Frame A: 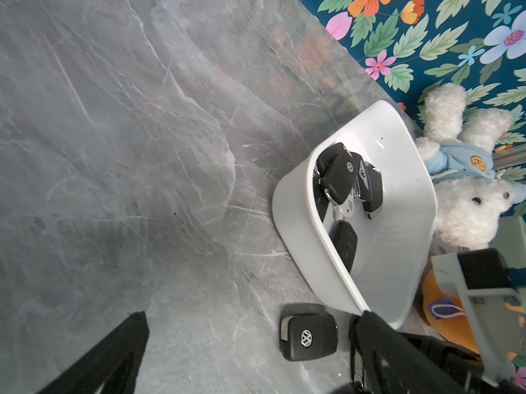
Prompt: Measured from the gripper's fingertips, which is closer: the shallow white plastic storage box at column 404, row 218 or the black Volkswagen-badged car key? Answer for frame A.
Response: The black Volkswagen-badged car key

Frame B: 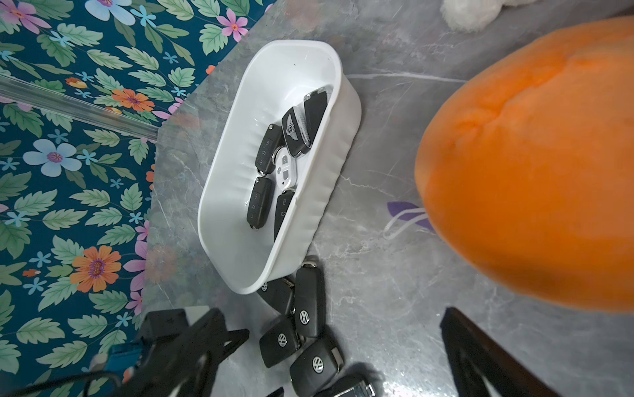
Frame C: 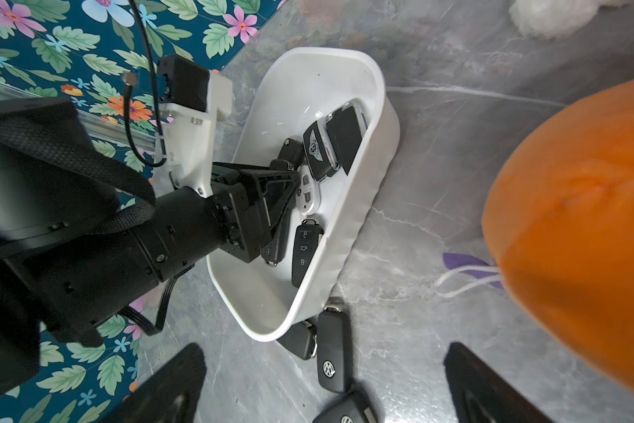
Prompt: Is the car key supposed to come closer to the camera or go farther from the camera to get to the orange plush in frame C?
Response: Closer

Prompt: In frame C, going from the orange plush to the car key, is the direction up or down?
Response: Down

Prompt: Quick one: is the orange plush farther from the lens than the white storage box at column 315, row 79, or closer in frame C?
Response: Closer

